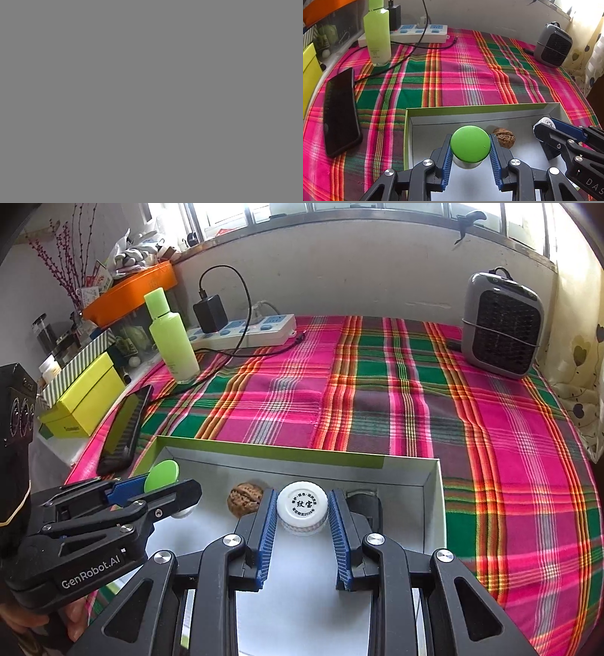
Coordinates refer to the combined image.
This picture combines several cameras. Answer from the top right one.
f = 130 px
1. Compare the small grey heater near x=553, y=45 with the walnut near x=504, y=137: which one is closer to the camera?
The walnut is nearer.
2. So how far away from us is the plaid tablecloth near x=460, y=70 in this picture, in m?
About 0.232 m.
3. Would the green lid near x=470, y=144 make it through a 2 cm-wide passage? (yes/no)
no
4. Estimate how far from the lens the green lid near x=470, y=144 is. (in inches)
It's about 3.9 in away.
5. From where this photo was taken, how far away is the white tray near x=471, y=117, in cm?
I'd estimate 16.2 cm.
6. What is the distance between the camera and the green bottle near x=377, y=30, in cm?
15.0 cm.
